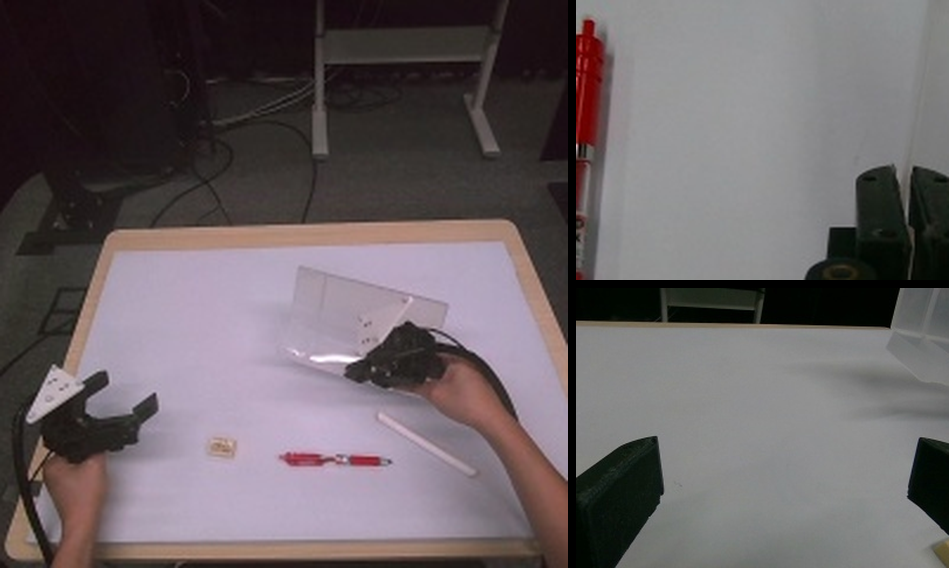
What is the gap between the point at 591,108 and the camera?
17.3 cm

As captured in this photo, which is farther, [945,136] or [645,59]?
[645,59]

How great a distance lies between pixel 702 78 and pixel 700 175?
41 mm

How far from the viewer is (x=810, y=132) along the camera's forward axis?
0.175 meters

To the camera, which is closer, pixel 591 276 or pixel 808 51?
pixel 591 276

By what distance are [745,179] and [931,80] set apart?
0.088m

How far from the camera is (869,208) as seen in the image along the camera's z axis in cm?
8.0

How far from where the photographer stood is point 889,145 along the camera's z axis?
0.171 m

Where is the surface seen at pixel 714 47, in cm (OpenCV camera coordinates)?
(-1.8, -3.7, 19.1)

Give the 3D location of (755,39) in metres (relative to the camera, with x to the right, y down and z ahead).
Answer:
(-0.002, -0.042, 0.192)

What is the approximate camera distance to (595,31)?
0.641ft

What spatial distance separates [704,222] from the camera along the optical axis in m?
0.163

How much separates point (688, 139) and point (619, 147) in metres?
0.024

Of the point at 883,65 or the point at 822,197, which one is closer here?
the point at 822,197

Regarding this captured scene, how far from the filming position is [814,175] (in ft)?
0.550

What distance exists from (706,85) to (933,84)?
93 millimetres

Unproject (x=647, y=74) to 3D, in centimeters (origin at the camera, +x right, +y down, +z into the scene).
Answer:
(-4.3, -2.5, 18.7)

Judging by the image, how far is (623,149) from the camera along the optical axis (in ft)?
0.575

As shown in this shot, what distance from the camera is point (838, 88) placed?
0.596ft

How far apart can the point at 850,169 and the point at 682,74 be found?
7.6cm

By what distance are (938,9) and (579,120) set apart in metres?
0.152
